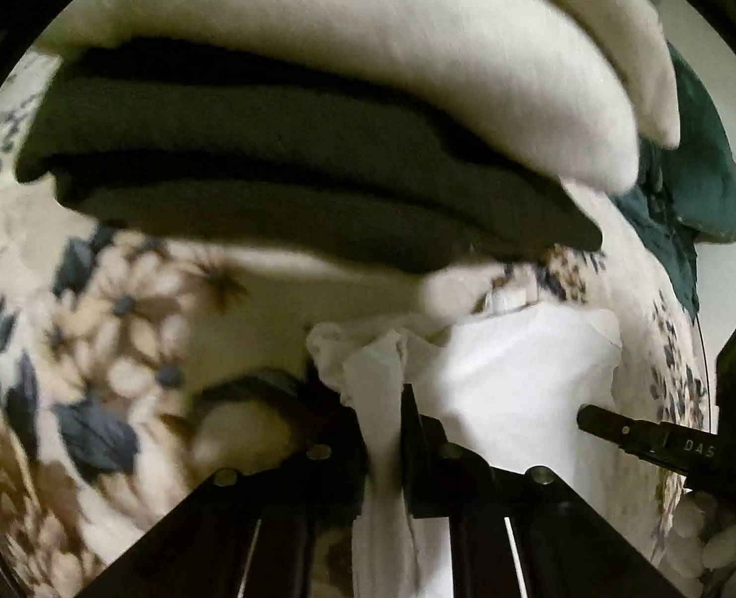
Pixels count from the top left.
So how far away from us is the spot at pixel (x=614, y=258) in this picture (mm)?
248 millimeters
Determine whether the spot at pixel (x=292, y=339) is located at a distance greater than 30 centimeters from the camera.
No
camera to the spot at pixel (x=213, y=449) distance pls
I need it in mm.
95 millimeters
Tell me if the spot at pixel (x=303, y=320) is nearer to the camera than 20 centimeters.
Yes
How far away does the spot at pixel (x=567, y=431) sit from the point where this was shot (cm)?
14 centimeters
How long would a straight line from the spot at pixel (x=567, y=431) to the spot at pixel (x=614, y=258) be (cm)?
22 centimeters
